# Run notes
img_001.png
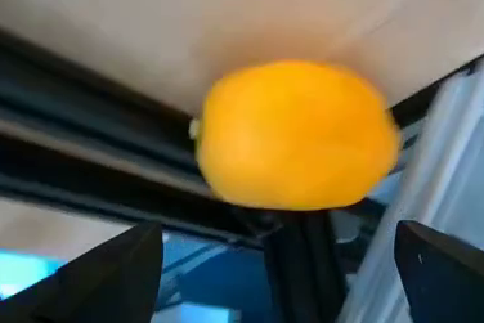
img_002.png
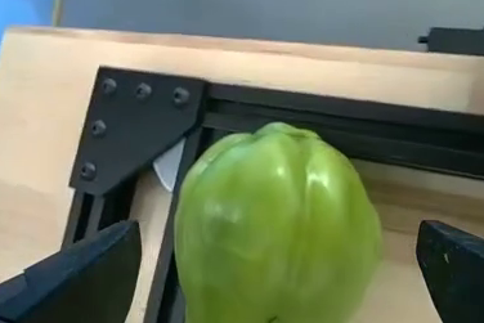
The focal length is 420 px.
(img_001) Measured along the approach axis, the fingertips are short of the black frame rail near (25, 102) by 48 millimetres.
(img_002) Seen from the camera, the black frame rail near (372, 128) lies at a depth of 156 millimetres.
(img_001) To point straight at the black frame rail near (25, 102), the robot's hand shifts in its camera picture up.
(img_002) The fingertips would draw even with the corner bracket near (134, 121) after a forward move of 84 millimetres.
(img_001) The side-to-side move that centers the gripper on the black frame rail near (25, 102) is 88 millimetres to the left.
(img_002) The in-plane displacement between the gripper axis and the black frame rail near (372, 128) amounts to 37 millimetres to the right and 17 millimetres up.
